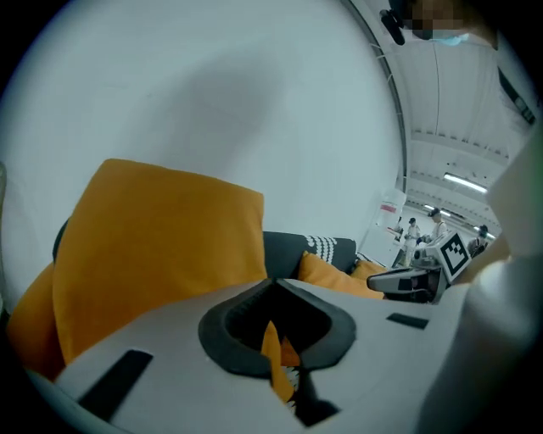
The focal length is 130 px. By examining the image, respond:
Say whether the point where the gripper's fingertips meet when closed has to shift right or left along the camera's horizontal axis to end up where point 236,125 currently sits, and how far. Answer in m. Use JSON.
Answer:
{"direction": "left", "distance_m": 0.103}

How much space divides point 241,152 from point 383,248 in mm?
1555

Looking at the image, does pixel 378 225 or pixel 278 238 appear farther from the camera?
pixel 378 225

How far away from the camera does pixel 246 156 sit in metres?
0.325

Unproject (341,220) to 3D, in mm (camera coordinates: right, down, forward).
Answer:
(438, 40, 774)

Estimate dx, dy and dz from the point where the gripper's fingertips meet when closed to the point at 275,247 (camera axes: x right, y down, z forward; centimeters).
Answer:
(-0.3, 5.8, 30.9)

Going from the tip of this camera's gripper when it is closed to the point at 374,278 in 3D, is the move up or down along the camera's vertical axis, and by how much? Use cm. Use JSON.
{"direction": "down", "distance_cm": 5.8}

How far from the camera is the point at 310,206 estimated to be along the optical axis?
54.3cm

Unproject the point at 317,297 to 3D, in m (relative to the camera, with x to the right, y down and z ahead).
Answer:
(0.029, 0.055, 0.075)

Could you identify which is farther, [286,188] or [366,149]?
[366,149]

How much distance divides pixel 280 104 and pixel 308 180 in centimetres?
28.5

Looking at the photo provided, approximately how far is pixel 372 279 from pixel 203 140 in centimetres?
44.7

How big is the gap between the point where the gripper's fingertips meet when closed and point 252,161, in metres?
0.312

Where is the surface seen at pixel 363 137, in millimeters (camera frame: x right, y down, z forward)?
(603, -518, 682)

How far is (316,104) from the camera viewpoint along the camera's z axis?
0.397 meters

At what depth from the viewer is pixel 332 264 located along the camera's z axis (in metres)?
0.680

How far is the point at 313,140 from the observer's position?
0.443 m

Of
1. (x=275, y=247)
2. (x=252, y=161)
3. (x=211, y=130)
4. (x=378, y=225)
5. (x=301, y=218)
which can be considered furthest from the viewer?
(x=378, y=225)

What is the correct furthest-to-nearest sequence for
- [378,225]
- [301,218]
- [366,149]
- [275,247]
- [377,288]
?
[378,225], [366,149], [301,218], [275,247], [377,288]

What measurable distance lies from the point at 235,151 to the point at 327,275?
1.566 ft

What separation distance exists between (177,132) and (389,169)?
2.113 m

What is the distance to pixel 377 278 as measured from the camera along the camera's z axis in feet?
0.562

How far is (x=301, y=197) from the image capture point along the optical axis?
495 mm

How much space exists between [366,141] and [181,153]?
3.452ft

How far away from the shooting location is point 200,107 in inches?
8.65

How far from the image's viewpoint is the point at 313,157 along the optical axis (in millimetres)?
468
